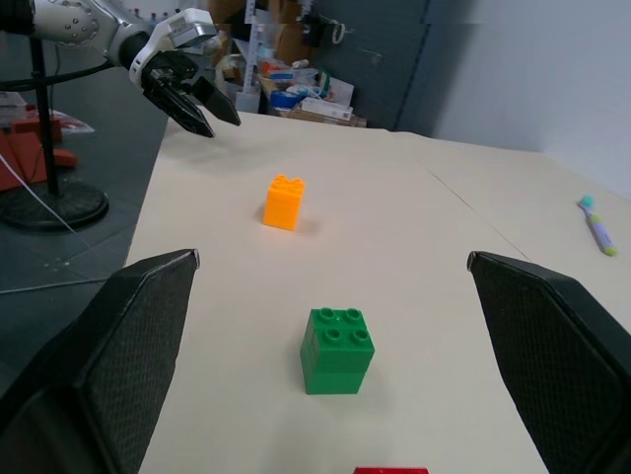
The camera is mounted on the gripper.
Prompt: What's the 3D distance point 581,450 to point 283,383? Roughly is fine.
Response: Roughly 17 centimeters.

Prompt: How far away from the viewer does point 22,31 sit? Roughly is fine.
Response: 37 centimeters.

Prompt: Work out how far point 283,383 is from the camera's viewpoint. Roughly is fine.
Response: Close to 22 centimeters.

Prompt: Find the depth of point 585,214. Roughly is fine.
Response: 57 centimeters.

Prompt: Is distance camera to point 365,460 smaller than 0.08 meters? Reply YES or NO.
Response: NO

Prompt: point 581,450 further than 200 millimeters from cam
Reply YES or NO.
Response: NO

